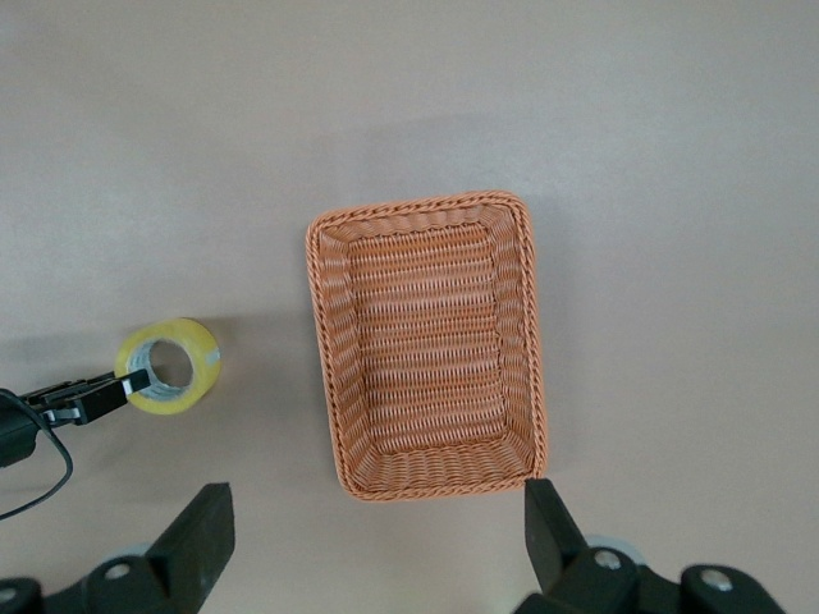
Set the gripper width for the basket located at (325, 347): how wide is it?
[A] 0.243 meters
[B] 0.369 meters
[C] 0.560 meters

[A]

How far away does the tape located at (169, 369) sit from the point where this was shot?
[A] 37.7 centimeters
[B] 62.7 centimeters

[B]

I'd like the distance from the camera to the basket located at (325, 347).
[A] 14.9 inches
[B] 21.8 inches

[B]

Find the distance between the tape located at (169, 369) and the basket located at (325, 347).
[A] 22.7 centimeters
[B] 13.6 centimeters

[A]

